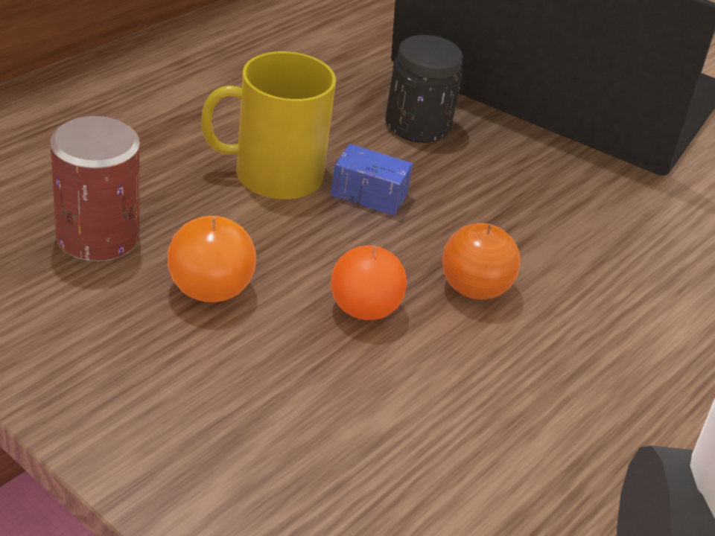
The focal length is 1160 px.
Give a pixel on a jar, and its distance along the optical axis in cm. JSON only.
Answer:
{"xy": [424, 88], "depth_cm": 118.7}

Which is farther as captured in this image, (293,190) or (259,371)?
(293,190)

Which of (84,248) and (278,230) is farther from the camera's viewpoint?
(278,230)

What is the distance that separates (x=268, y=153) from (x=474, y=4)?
0.297 metres

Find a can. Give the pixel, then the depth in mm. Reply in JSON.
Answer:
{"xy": [96, 187], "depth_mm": 973}

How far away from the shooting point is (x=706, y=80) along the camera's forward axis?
1391mm

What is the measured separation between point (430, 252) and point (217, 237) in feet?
0.742

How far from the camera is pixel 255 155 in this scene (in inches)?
43.65

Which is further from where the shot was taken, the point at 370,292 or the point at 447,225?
the point at 447,225

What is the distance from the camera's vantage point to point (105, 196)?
98.1 centimetres

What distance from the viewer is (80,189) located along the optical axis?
3.197 ft

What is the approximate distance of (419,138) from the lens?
1226 mm

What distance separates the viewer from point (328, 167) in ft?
3.877

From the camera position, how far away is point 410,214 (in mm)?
1138

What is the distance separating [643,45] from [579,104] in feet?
0.365

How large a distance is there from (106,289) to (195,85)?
1.135 feet

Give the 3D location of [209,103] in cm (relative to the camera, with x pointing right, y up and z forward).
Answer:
(-13.9, 15.6, 109.7)

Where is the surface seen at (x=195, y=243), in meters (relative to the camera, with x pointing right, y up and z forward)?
(-0.134, 0.020, 0.966)

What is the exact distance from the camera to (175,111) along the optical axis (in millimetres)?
1226
